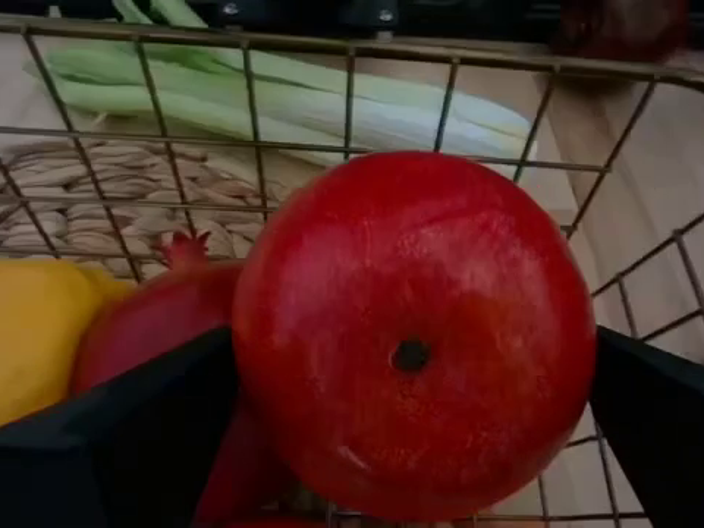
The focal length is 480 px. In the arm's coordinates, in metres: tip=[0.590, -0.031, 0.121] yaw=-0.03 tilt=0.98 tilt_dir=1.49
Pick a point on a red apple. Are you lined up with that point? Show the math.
Red apple: at (414, 330)
Spot straight below the gripper: (419, 351)
Offset right in the image ≈ -0.006 m
Offset up in the image ≈ -0.011 m (measured in the arm's xy plane; from this camera angle, the point appears above the landing spot)
Image right, in the arm's axes = (cos(yaw), sin(yaw)) = (cos(-0.03), sin(-0.03)) = (1.000, -0.030)
Image up, in the arm's axes = (-sin(yaw), cos(yaw)) = (0.030, 1.000)
Move = offset right × image right + offset up × image up = -0.006 × (1.000, -0.030) + (-0.011) × (0.030, 1.000) = (-0.006, -0.011) m
New position = tip + move = (0.590, -0.031) + (-0.006, -0.011) = (0.584, -0.042) m
Distance to move = √((-0.006)² + (-0.011)²) = 0.013 m
Lined up (within 0.02 m)? 0.013 < 0.02, so yes
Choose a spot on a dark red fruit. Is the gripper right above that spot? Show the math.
Dark red fruit: at (154, 330)
Spot straight below the gripper: (419, 351)
Offset right in the image ≈ -0.070 m
Offset up in the image ≈ 0.014 m
Image right, in the arm's axes = (cos(yaw), sin(yaw)) = (cos(-0.03), sin(-0.03)) = (1.000, -0.030)
Image up, in the arm's axes = (-sin(yaw), cos(yaw)) = (0.030, 1.000)
Move = offset right × image right + offset up × image up = -0.070 × (1.000, -0.030) + 0.014 × (0.030, 1.000) = (-0.070, 0.016) m
New position = tip + move = (0.590, -0.031) + (-0.070, 0.016) = (0.520, -0.015) m
Distance to move = √((-0.070)² + 0.016²) = 0.072 m
Lined up (within 0.02 m)? 0.072 ≥ 0.02, so no
